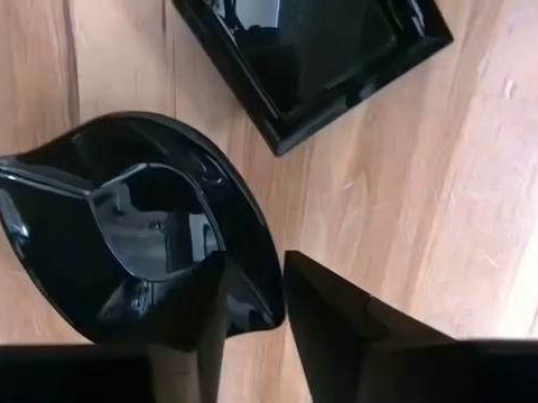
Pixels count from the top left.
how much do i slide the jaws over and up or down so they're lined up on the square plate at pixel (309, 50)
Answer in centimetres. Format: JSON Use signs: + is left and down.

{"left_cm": -1.7, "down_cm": -6.0}

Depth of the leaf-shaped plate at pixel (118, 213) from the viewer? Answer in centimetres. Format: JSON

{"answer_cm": 12.0}

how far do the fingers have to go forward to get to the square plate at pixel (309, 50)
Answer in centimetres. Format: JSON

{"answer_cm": 3.2}

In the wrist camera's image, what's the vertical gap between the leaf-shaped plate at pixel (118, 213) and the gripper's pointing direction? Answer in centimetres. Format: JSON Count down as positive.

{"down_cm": -1.0}

